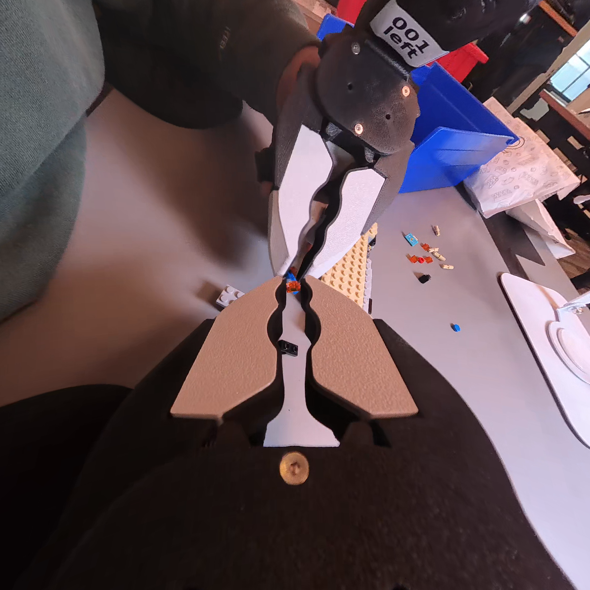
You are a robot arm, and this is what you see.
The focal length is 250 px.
1. Give the depth of the point at column 294, row 384 relative to the camera. [centimeters]
The camera is 17.1 cm from the point at column 294, row 384.
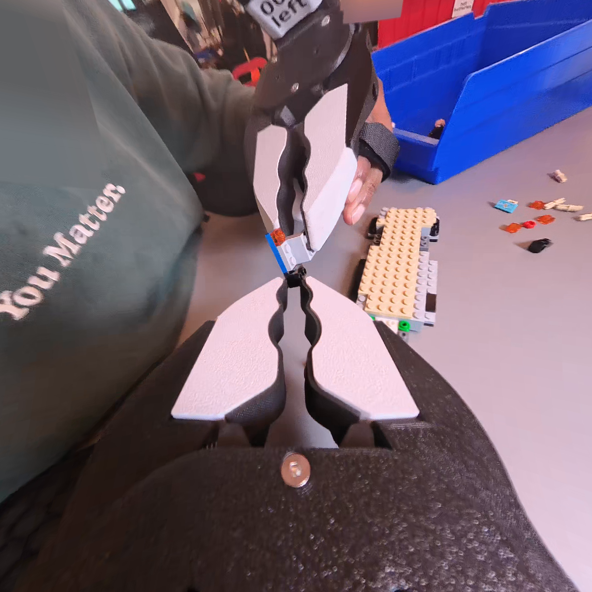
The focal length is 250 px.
2. Give the depth of the point at column 169, row 398 relative to the camera. [centimeters]
The camera is 6.7 cm from the point at column 169, row 398.
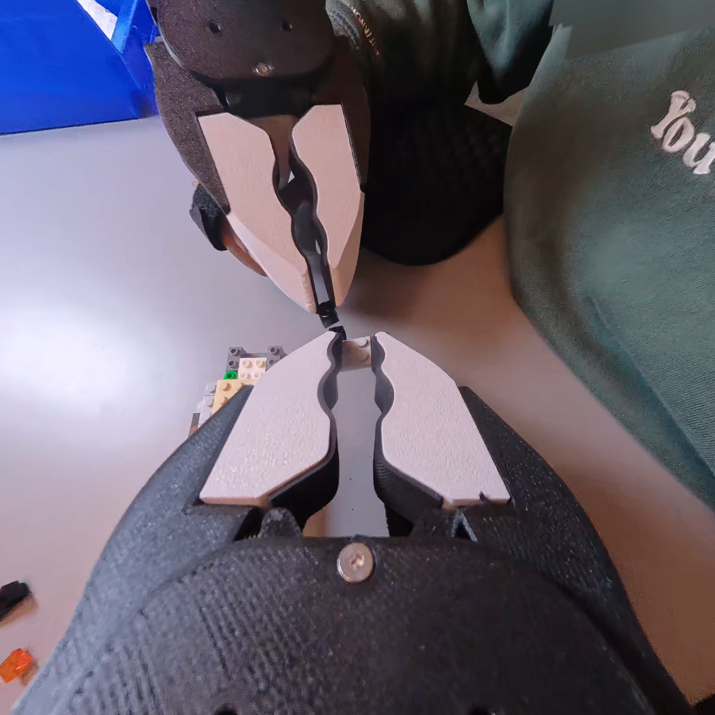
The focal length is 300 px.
3. Give the depth of the point at column 289, row 486 relative to the camera. [centimeters]
The camera is 6.6 cm from the point at column 289, row 486.
